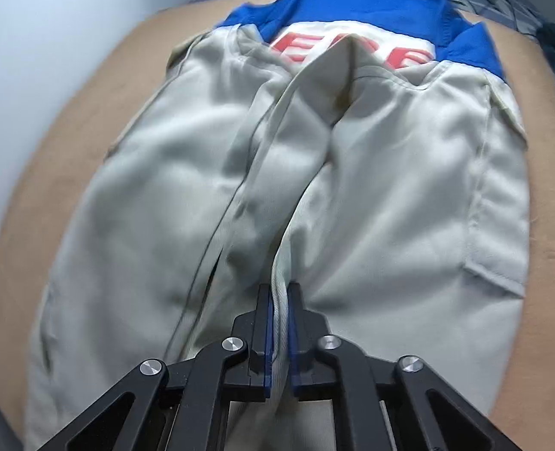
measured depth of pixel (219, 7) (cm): 32.3
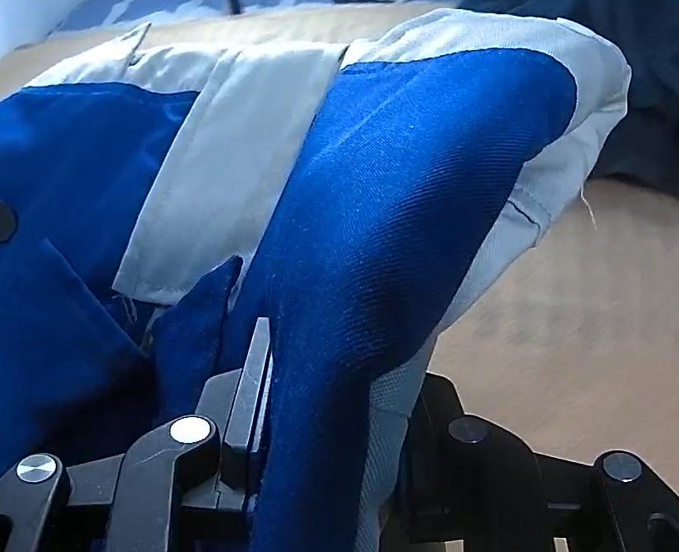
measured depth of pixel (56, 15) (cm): 72.4
